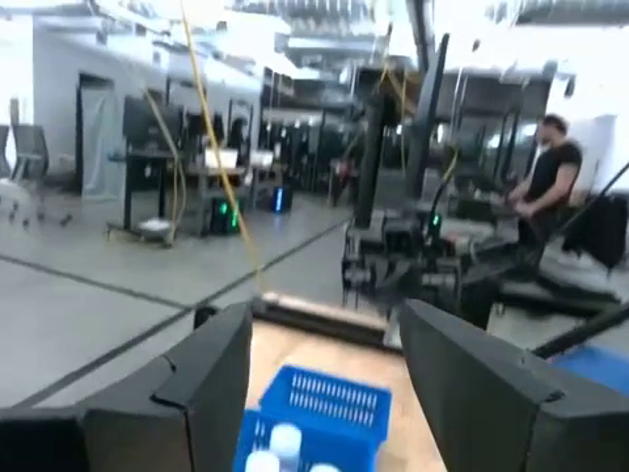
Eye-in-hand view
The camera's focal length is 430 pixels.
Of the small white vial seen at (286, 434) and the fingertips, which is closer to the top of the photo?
The fingertips.
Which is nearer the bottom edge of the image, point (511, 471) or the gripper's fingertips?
Point (511, 471).
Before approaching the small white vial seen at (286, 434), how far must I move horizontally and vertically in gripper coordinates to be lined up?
1.3 cm to the left / 28.4 cm down.
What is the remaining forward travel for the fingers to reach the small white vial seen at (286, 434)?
Approximately 24.8 cm.
